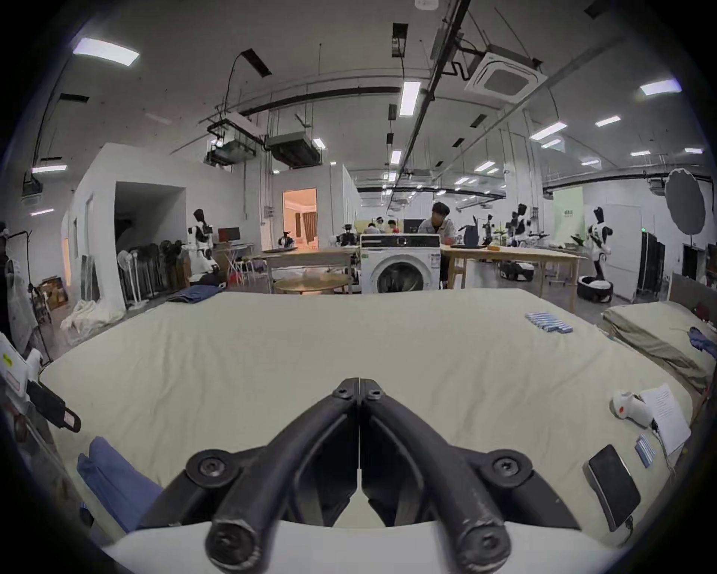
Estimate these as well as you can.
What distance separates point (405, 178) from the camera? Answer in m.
7.89 metres.
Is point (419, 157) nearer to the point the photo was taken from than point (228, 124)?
No.
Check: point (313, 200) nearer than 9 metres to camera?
Yes.
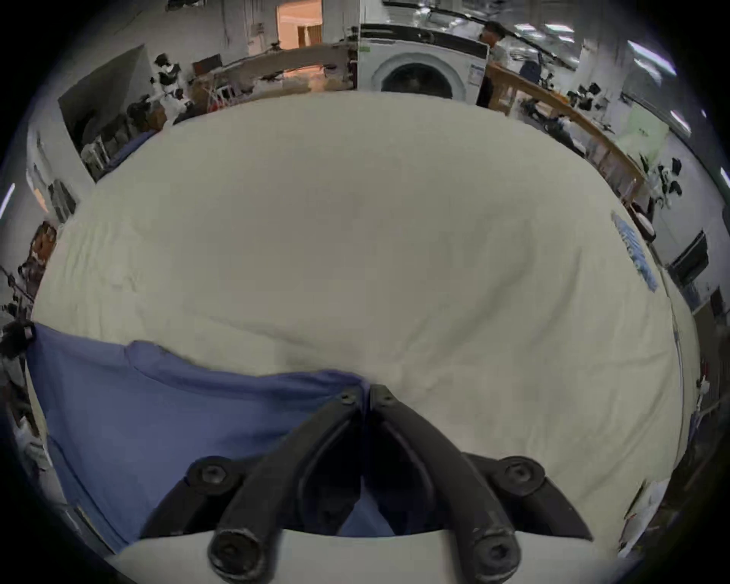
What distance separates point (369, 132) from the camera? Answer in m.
0.25 metres.
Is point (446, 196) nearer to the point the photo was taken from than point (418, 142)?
Yes.
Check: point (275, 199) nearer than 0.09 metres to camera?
No.
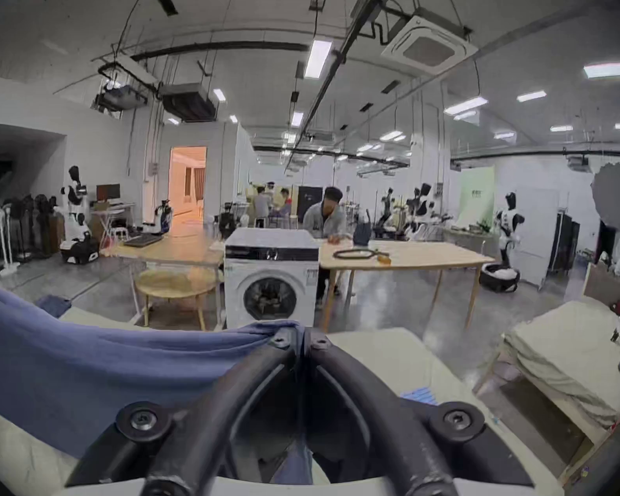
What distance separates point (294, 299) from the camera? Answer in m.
1.44 metres.
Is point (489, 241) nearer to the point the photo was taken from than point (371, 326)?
No.
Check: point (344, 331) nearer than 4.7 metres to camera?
Yes.
